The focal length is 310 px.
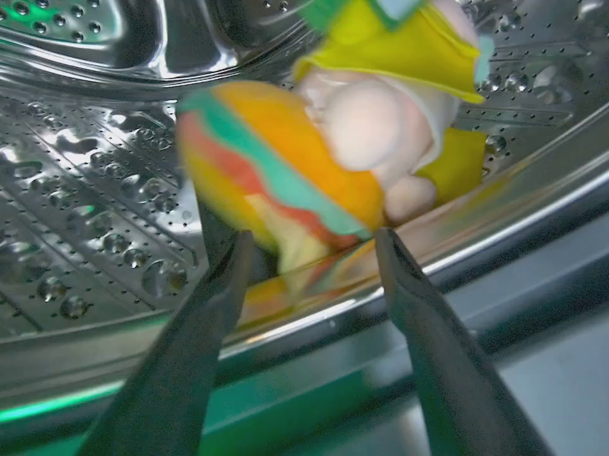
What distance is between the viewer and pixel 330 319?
9.1 cm

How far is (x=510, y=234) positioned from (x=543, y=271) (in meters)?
0.013

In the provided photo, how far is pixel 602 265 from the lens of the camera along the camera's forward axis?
7.9 cm

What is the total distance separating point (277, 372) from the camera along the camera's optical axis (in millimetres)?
91

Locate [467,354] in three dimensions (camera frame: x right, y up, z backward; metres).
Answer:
(0.032, -0.025, -0.060)

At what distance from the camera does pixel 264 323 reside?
0.304ft

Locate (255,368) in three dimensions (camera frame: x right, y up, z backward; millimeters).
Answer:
(-14, -40, -90)

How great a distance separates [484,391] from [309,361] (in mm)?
48

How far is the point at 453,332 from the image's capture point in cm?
6.5

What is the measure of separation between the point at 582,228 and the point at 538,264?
0.61 inches

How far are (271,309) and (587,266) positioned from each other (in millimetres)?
92

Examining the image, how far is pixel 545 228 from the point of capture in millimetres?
87

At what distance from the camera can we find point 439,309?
71 mm

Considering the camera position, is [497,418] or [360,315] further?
[360,315]

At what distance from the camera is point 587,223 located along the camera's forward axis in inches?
3.21

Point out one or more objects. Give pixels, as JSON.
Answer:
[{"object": "steel drum", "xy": [45, 190]}]
